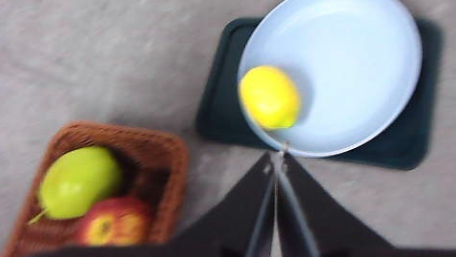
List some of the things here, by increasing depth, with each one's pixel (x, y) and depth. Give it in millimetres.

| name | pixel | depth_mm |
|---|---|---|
| red apple | [118, 221] | 419 |
| dark green tray | [404, 143] | 424 |
| yellow lemon | [267, 94] | 440 |
| green pear | [81, 178] | 464 |

